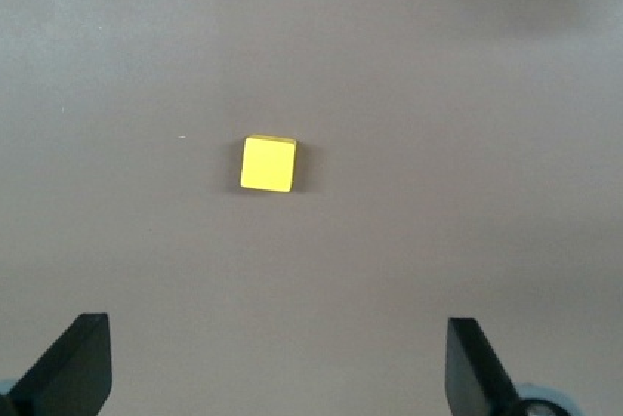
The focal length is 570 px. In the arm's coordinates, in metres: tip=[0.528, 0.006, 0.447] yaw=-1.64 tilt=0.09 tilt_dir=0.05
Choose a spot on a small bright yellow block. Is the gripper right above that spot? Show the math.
Small bright yellow block: pixel (267, 154)
Where the gripper would land: (312, 169)
Offset right in the picture: about -0.044 m
Offset up in the picture: about 0.021 m
Picture right, in the arm's axes = (cos(yaw), sin(yaw)) = (cos(-1.64), sin(-1.64)) = (-0.069, -0.998)
Picture up, in the arm's axes = (-sin(yaw), cos(yaw)) = (0.998, -0.069)
Move = offset right * picture right + offset up * picture up = -0.044 * (-0.069, -0.998) + 0.021 * (0.998, -0.069) = (0.024, 0.042) m
Goal = tip + move = (0.528, 0.006) + (0.024, 0.042) = (0.552, 0.048) m
Distance to move = sqrt(0.024^2 + 0.042^2) = 0.048 m
Lined up (within 0.02 m)? 0.048 >= 0.02, so no
